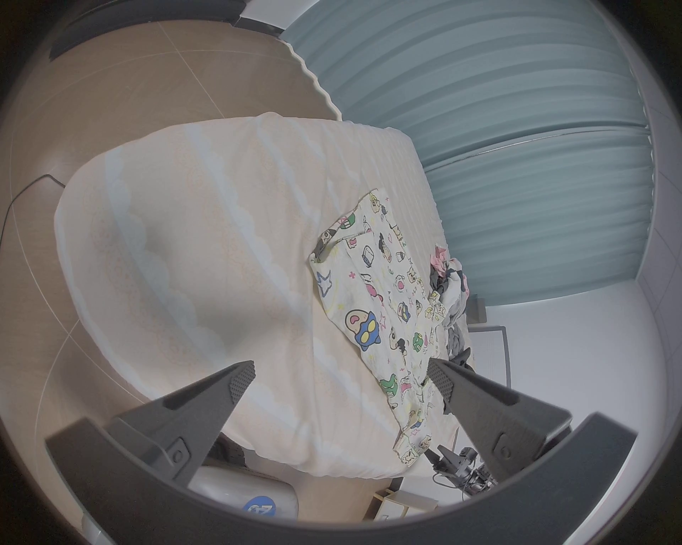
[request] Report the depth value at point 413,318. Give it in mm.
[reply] Around 399 mm
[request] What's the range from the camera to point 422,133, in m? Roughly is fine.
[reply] Around 1.08 m
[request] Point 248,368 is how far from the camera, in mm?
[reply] Around 85 mm
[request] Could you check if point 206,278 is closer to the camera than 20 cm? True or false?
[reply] True
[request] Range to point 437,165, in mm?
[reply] Around 1169 mm
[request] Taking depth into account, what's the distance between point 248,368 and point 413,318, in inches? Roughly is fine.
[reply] Around 15 in
